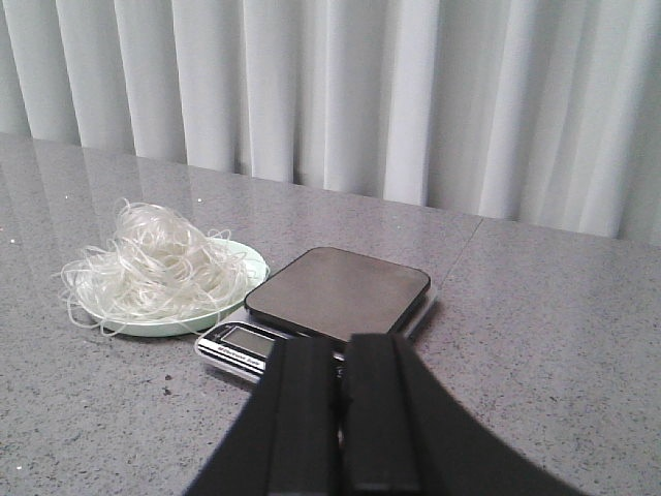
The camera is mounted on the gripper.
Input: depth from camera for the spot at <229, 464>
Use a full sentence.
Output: In camera coordinates, the spot at <229, 464> has a depth of 7.0 centimetres.
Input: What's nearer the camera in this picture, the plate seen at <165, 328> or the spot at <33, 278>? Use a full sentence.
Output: Between the plate seen at <165, 328> and the spot at <33, 278>, the one more in the foreground is the plate seen at <165, 328>.
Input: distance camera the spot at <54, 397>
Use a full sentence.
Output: The spot at <54, 397> is at a depth of 39.7 centimetres.
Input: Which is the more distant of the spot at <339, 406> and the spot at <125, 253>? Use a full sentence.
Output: Between the spot at <125, 253> and the spot at <339, 406>, the one that lies farther from the camera is the spot at <125, 253>.
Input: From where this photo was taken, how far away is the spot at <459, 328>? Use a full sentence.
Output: From where the picture was taken, the spot at <459, 328> is about 48.6 centimetres away.
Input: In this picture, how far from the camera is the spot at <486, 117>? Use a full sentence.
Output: The z-distance from the camera to the spot at <486, 117> is 72.1 centimetres.
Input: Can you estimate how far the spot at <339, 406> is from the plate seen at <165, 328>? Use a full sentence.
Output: The plate seen at <165, 328> and the spot at <339, 406> are 39.9 centimetres apart.
